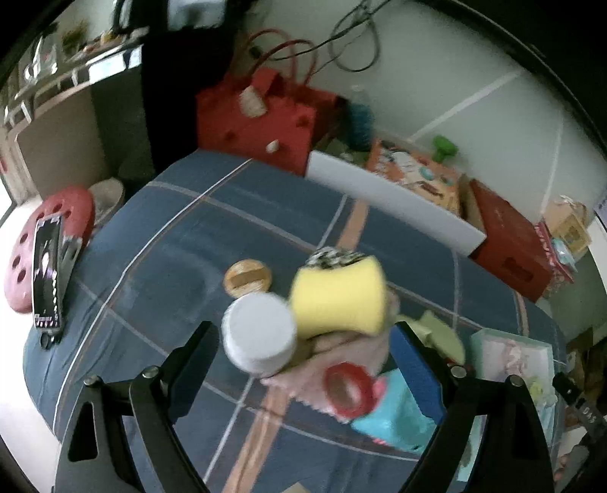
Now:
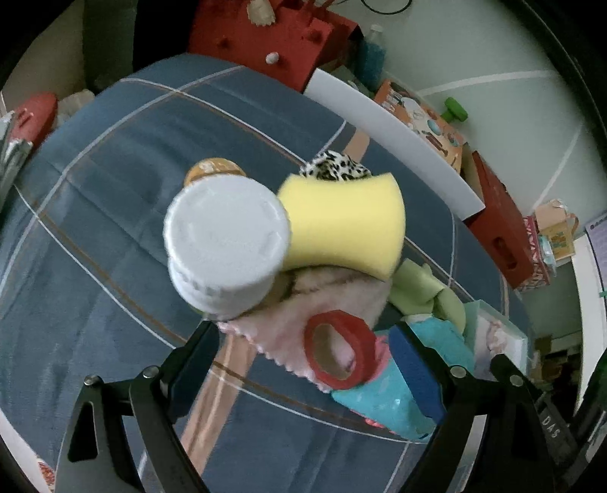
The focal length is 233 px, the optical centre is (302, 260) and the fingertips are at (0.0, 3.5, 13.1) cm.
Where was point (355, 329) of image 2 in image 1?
[356, 374]
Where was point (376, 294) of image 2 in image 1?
[380, 343]
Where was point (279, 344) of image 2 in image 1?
[306, 390]
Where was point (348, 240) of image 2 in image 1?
[344, 313]
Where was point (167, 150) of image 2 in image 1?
[204, 254]
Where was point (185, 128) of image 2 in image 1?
[215, 232]
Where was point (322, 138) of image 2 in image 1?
[326, 220]
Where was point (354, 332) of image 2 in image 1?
[355, 376]
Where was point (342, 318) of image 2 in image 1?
[347, 367]
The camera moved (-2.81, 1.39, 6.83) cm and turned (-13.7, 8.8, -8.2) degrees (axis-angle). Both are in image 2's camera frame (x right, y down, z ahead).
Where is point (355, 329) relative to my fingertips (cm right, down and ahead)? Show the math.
In image 1: (356, 374)
Lens distortion: noticeable, but triangulation still works here
Corrected for the turn = (356, 374) rotated by (13.7, -8.8, 8.2) degrees = (305, 313)
Parallax in x = 305 - 355 = -50 px
Pixels from centre = 305 - 302 = 3 px
Depth = (focal length * move right - pixels from centre * move ahead) / parallax = (233 * (-2.81) - 3 * 6.83) / (-50) = (-654.73 - 20.49) / (-50) = -675.22 / (-50) = 13.5 cm
Right of the camera ~ 3.2 cm
Down from the camera ~ 4.2 cm
From the fingertips = (right, down, depth) - fingertips = (3.2, 4.2, 13.5) - (0.0, 3.5, 13.1) = (3.2, 0.7, 0.4) cm
Between the fingers? maybe
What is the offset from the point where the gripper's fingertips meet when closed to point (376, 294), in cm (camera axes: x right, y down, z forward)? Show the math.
In image 1: (380, 343)
Lens distortion: small
Corrected for the turn = (380, 343) rotated by (13.7, -8.8, 8.2) degrees = (331, 289)
Parallax in x = 331 - 376 = -45 px
Pixels from centre = 331 - 302 = 29 px
Depth = (focal length * move right - pixels from centre * move ahead) / parallax = (233 * (-2.81) - 29 * 6.83) / (-45) = (-654.73 - 198.07) / (-45) = -852.8 / (-45) = 19.0 cm
Right of the camera ~ 6.4 cm
Down from the camera ~ 2.8 cm
From the fingertips = (right, down, depth) - fingertips = (6.4, 2.8, 19.0) - (0.0, 3.5, 13.1) = (6.4, -0.7, 5.9) cm
Between the fingers? no
